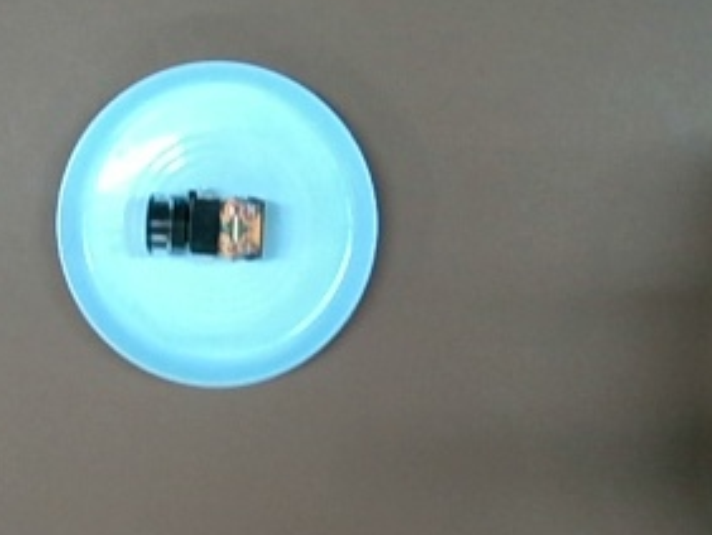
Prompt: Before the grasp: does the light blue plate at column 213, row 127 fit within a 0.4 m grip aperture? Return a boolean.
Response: True

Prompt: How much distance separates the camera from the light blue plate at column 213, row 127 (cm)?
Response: 56.3 cm from the camera.

